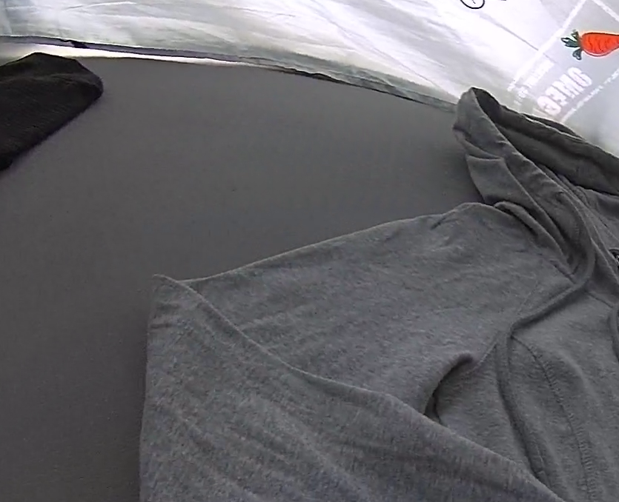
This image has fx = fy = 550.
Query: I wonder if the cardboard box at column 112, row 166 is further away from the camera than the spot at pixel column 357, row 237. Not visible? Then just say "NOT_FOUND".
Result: NOT_FOUND
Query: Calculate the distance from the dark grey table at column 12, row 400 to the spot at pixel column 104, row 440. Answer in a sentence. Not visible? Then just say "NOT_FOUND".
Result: Measured in 3D, the distance from the dark grey table at column 12, row 400 to the spot at pixel column 104, row 440 is 2.1 inches.
